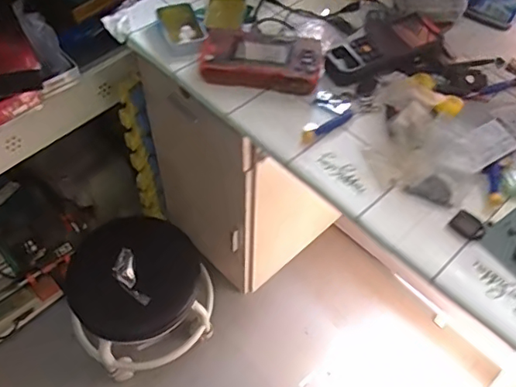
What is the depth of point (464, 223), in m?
0.629
